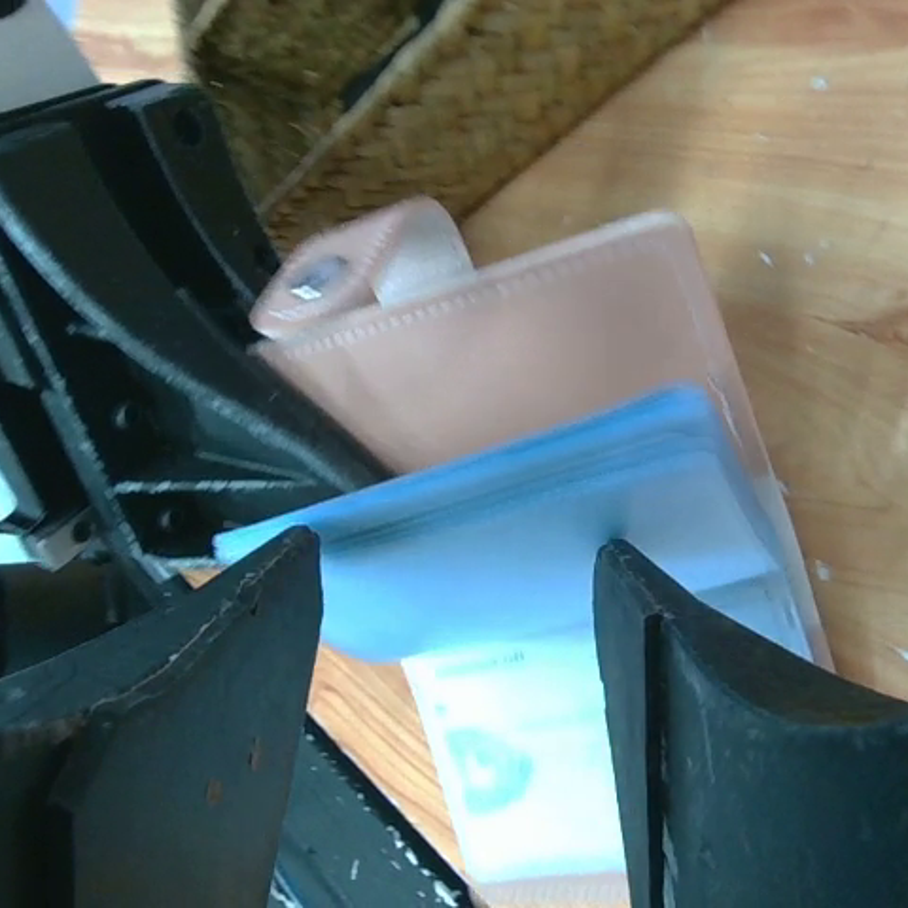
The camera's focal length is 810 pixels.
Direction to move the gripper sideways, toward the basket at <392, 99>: left.
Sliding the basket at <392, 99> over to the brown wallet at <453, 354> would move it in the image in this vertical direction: down.
